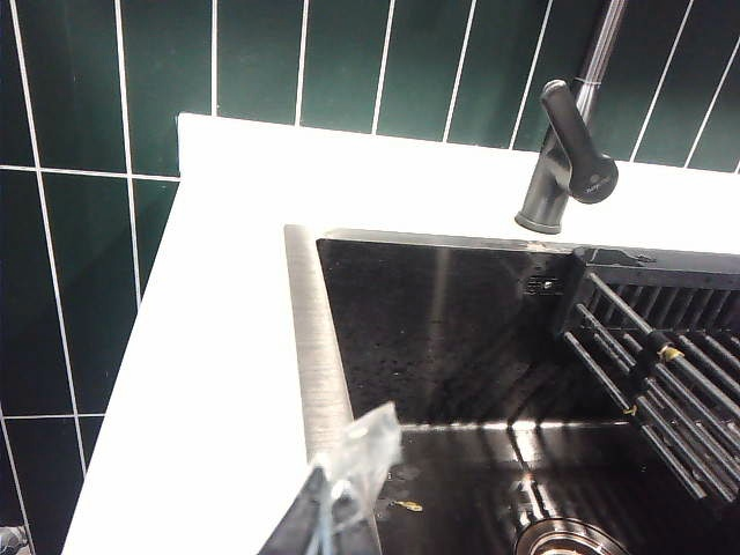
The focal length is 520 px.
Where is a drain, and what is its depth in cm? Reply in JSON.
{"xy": [553, 537], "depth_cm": 45.9}
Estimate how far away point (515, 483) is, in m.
0.50
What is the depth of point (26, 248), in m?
0.51
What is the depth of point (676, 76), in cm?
57.1
